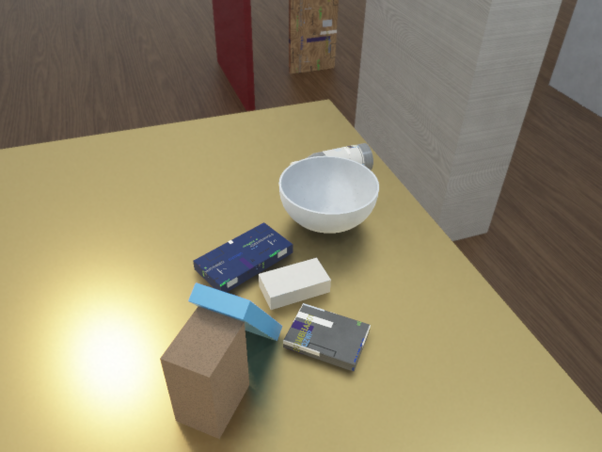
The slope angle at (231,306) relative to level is 32 degrees.
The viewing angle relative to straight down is 50 degrees.
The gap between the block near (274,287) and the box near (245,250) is 1.7 centimetres.
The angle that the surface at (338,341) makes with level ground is 0 degrees.
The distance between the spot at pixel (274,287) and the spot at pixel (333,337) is 8.9 centimetres.
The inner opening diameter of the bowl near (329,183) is 12.4 centimetres.
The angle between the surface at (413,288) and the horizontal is 0 degrees.
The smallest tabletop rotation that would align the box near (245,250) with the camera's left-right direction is 42 degrees.
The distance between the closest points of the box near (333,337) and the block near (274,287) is 1.4 centimetres.
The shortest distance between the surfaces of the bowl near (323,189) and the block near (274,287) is 4.1 centimetres.
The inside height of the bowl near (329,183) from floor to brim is 5.7 centimetres.
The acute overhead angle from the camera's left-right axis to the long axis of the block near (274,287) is 23 degrees.
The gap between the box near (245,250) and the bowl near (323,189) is 2.6 centimetres.
